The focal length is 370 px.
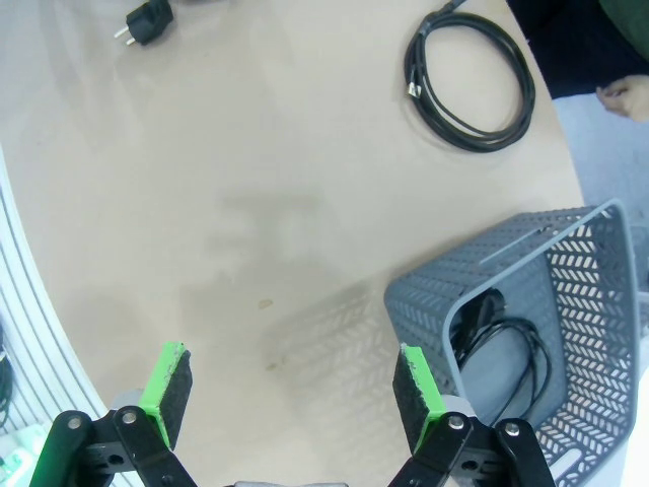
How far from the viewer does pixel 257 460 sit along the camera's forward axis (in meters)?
0.33

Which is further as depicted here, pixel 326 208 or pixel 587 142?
pixel 587 142

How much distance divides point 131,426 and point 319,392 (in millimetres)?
275

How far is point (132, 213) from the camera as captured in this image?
286 millimetres

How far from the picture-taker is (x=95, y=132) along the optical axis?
0.27 m

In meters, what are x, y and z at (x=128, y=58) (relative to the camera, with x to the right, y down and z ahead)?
(-0.181, -0.177, 0.273)

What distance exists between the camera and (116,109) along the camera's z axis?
0.903ft

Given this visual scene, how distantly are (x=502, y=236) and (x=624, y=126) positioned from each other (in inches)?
83.09

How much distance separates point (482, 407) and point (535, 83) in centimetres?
39.0

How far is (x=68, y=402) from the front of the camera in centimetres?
27.9

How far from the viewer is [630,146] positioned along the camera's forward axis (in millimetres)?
1545

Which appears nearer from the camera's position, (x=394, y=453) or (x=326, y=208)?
(x=326, y=208)

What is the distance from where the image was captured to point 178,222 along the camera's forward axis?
0.30 meters

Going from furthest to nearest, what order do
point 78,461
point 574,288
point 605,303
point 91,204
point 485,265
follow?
1. point 574,288
2. point 605,303
3. point 91,204
4. point 485,265
5. point 78,461

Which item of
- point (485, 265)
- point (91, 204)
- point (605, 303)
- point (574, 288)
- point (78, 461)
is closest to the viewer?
point (78, 461)

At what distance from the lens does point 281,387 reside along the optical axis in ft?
1.06

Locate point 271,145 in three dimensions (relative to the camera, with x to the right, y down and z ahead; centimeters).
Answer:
(-4.6, -9.1, 30.7)

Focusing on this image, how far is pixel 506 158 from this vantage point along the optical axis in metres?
0.36

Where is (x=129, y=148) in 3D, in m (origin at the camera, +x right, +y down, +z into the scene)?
(-0.170, -0.089, 0.281)

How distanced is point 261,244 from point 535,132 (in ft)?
1.09

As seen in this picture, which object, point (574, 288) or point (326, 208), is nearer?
point (326, 208)

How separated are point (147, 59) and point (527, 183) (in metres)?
0.41

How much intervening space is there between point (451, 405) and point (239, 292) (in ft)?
0.79
